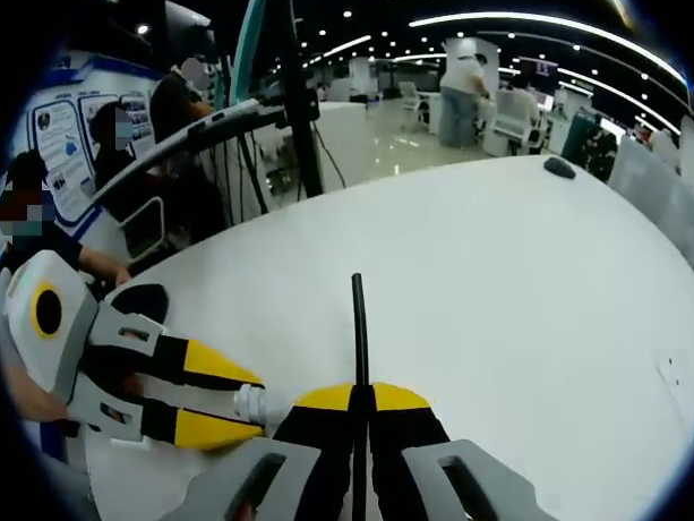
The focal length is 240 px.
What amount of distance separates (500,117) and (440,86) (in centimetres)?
99.5

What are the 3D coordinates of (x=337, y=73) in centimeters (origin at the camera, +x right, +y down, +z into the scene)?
(-23.5, -429.0, 425.4)

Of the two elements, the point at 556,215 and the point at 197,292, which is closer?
the point at 197,292

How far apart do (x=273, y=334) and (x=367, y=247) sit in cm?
12.1

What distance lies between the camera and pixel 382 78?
4.419m

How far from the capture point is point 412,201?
298mm

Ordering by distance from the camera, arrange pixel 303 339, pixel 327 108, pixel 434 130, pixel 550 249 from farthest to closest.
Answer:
pixel 434 130, pixel 327 108, pixel 550 249, pixel 303 339

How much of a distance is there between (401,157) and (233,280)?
9.775 feet

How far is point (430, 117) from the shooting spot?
3.418 m

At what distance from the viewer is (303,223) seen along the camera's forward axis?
0.916 feet

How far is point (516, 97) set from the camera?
1681 millimetres

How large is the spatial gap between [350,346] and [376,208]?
7.19 inches

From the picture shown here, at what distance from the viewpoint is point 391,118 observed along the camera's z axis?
14.045 feet

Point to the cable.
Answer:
(358, 322)

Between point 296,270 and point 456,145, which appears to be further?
point 456,145

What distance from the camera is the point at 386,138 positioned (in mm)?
3548

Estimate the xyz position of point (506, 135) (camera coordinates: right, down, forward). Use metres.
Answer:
(1.799, -1.445, 2.009)

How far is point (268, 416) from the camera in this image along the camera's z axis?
121 millimetres

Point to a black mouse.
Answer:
(557,165)
